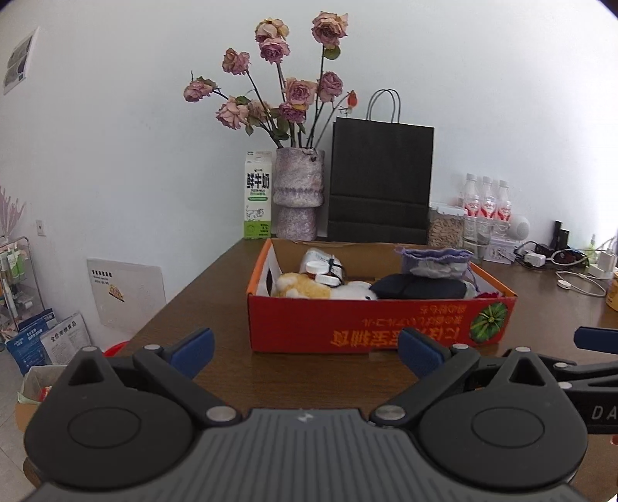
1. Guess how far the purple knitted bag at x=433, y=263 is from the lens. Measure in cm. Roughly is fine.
~35 cm.
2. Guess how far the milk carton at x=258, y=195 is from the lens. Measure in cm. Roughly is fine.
~74 cm.
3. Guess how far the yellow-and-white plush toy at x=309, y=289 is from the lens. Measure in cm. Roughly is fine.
~34 cm.
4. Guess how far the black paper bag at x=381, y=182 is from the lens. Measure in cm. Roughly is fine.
~69 cm.
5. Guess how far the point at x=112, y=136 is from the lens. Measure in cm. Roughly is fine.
~82 cm.
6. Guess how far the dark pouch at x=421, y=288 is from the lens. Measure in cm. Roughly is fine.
~35 cm.
